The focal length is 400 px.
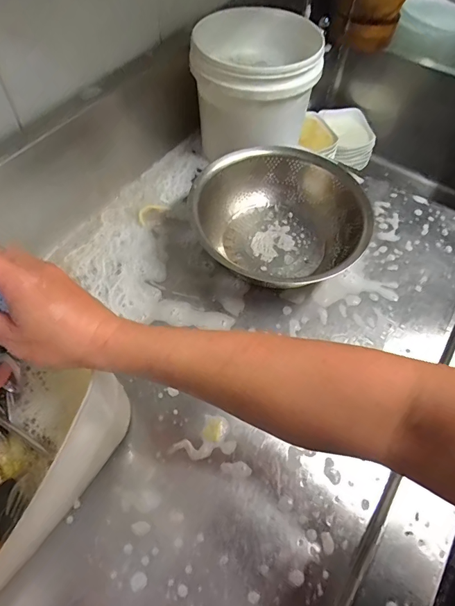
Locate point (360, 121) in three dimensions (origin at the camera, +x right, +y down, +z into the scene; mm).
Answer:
(387, -529, 1160)

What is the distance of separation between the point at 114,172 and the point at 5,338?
47.6 cm

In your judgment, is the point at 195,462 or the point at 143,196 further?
the point at 143,196

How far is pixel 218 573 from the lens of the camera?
42.9 centimetres

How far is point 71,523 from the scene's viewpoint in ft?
1.465

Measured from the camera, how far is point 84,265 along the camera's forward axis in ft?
2.097

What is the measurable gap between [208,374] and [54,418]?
0.703 feet

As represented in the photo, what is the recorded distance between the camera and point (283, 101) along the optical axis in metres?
0.627

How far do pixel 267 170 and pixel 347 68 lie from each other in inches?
29.35

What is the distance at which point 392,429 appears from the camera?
0.889 feet

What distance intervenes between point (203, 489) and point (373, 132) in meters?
1.102

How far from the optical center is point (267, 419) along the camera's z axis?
1.000 feet

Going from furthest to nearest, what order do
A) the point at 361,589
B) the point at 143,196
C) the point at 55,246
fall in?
the point at 143,196, the point at 55,246, the point at 361,589

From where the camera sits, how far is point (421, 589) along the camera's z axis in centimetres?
40.2

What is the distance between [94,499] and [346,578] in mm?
292

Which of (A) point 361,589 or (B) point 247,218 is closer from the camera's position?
(A) point 361,589

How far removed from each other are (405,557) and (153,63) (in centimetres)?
81.2

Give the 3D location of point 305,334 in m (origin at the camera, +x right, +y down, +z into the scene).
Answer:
(0.118, 0.048, 0.603)

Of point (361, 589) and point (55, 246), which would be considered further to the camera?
point (55, 246)

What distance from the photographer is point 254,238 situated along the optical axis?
0.676 meters

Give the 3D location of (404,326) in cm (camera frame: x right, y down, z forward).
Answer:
(26.8, 3.6, 60.1)

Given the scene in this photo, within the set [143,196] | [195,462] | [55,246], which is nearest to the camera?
[195,462]

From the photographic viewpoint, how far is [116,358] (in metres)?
0.315
